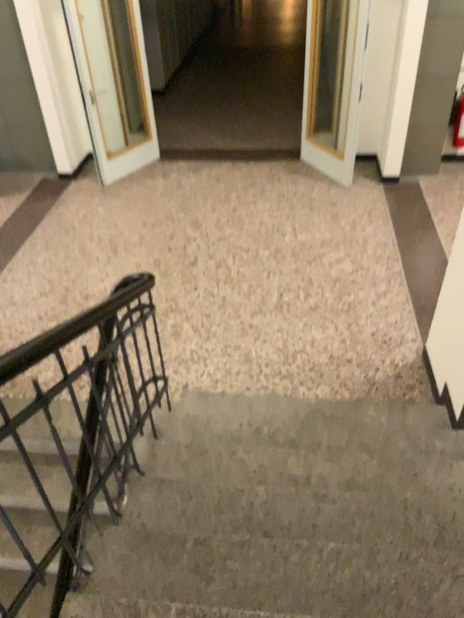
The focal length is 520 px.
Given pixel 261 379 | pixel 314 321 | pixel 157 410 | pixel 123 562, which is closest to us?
pixel 123 562

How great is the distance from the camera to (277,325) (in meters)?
3.95

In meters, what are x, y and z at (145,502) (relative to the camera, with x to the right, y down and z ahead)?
(-0.36, 0.83, 2.17)

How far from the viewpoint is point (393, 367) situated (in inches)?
139

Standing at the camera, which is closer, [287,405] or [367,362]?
[287,405]

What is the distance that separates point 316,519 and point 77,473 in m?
1.03

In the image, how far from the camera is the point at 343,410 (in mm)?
3035

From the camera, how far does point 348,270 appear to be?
447cm

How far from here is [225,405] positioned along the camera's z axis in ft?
10.2

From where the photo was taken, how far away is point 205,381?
3473mm

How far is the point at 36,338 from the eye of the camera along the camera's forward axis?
1.84 m

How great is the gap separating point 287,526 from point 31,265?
11.7 ft

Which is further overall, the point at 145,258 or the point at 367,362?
the point at 145,258

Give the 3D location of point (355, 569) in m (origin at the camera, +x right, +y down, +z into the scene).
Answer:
(0.42, 0.90, 1.76)

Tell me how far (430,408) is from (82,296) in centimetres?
279

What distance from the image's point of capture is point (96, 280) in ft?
14.6

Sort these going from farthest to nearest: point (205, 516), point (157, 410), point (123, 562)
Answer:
point (157, 410)
point (205, 516)
point (123, 562)

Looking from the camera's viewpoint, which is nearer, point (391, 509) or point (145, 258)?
point (391, 509)

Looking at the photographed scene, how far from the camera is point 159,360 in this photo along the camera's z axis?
98.5 inches

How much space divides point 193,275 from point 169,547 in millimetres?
2861

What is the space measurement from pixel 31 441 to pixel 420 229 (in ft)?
12.6

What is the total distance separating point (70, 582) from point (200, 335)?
2.30m

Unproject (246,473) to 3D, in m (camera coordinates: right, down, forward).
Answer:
(0.07, 0.79, 2.39)
